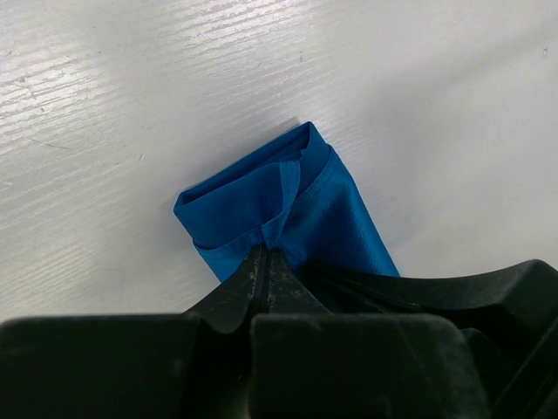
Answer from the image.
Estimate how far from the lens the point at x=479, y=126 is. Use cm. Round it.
Depth: 21 cm.
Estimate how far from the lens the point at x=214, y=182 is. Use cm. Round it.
Depth: 16 cm.
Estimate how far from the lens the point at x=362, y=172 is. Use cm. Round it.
Depth: 19 cm.
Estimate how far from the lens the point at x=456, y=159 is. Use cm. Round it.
Depth: 22 cm.
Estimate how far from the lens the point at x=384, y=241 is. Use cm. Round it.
Depth: 22 cm.
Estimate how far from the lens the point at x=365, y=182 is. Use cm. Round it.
Depth: 20 cm.
